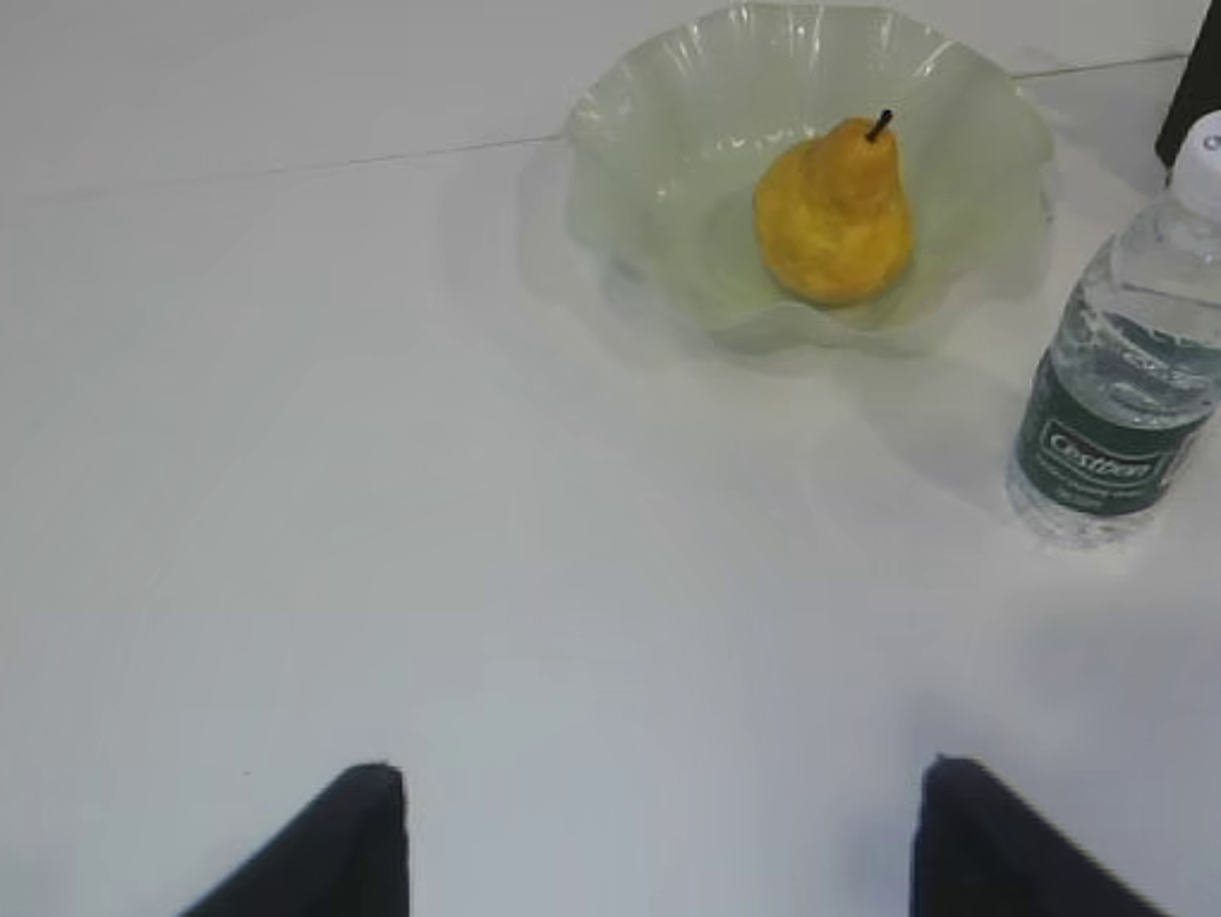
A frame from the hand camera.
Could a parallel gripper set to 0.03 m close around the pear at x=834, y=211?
No.
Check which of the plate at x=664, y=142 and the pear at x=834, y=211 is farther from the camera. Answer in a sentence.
The plate, it's more distant.
